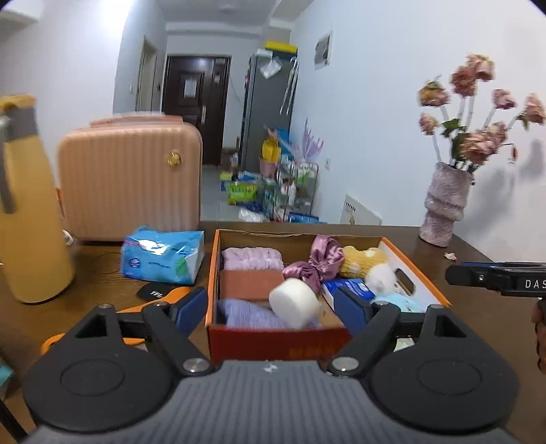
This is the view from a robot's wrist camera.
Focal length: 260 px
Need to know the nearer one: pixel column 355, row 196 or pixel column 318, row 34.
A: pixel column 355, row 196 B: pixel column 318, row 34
A
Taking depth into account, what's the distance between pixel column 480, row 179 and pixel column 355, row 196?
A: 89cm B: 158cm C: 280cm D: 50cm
A
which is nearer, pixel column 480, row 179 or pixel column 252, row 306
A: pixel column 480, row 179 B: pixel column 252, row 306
B
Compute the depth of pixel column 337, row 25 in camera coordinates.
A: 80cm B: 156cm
B
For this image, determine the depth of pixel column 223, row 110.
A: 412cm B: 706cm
A
